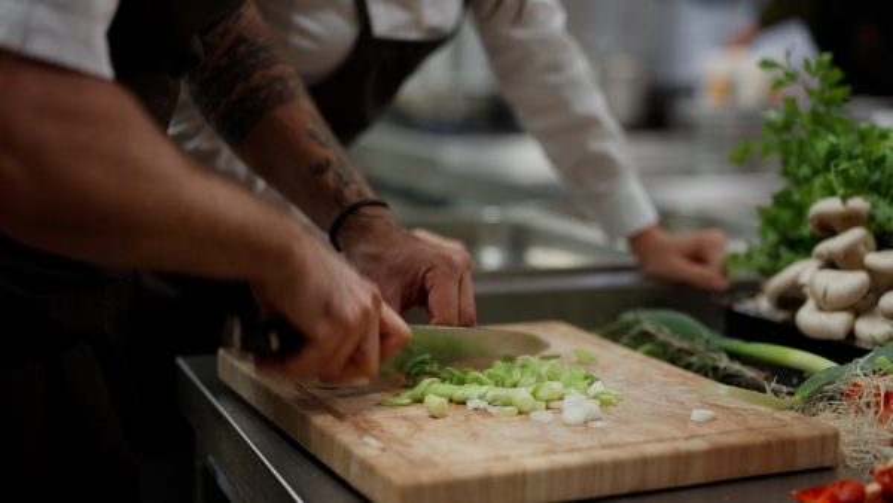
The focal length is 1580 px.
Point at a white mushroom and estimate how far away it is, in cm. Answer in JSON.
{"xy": [789, 284], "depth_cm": 153.9}
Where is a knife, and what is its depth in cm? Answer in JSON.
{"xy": [417, 345], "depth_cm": 142.5}
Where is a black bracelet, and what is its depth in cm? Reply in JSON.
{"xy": [349, 213], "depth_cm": 153.2}
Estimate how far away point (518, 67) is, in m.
1.99
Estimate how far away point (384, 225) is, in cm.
153.0
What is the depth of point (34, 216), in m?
1.08
